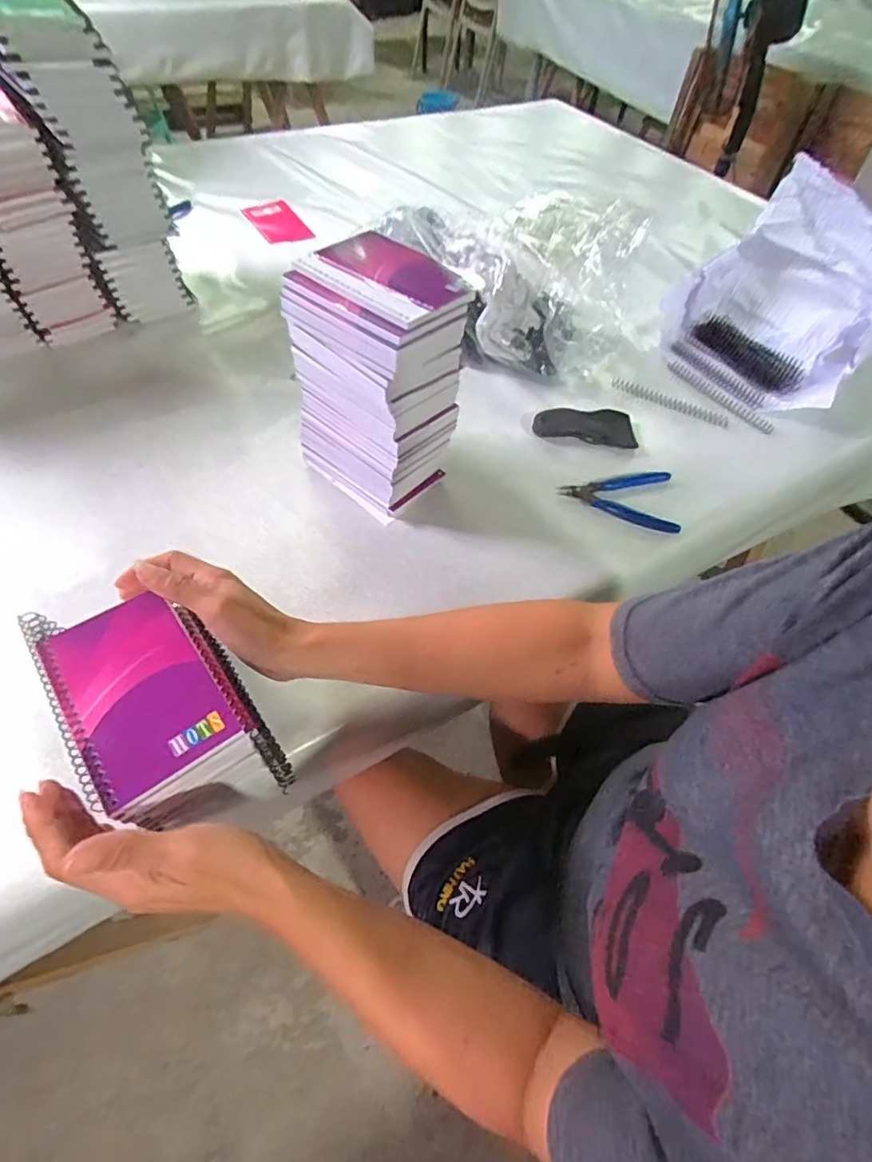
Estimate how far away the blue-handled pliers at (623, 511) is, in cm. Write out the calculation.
Edges: (560, 488), (680, 530)
Real size across the line of sight ≈ 13.9 cm
Apparent size = √((680 − 560)² + (530 − 488)²) = 127 px
Focal length ≈ 530 px
Distance from the camera = focal length × real size / apparent size = 530 × 13.9 / 127 = 58.0 cm
